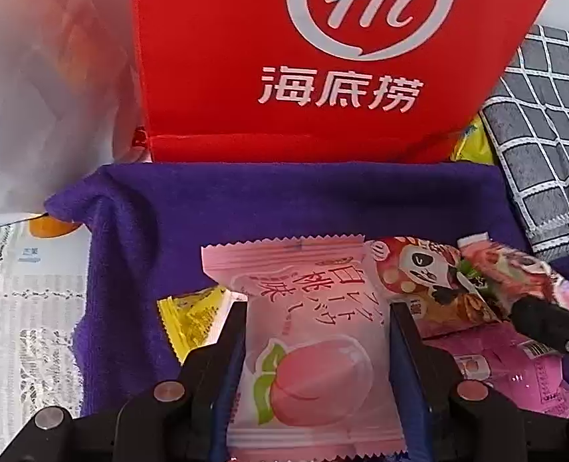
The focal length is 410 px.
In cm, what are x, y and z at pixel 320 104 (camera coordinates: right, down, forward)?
(2.0, -7.4, 23.1)

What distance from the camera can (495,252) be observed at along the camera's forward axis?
0.587 feet

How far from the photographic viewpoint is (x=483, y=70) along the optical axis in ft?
0.728

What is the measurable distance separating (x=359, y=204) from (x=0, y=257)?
0.828 ft

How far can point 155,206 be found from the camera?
0.247 meters

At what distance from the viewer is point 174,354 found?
216 millimetres

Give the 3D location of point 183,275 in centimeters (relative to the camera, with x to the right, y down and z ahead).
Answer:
(-6.1, 2.7, 24.1)

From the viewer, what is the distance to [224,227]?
26.0cm

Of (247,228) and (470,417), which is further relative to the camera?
(247,228)

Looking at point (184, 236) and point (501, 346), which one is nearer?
point (501, 346)

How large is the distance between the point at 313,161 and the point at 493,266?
141mm

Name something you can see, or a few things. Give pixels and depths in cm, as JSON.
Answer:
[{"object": "purple cloth", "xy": [167, 227], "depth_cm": 25.1}, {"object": "pink peach candy packet", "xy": [306, 347], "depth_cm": 9.6}]

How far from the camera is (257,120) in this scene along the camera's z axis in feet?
0.782

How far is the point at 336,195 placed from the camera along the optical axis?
0.273 meters

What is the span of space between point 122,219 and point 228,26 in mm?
122

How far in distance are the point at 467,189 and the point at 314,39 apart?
0.171 metres

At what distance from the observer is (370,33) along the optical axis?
7.46 inches

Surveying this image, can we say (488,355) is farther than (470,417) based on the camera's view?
Yes
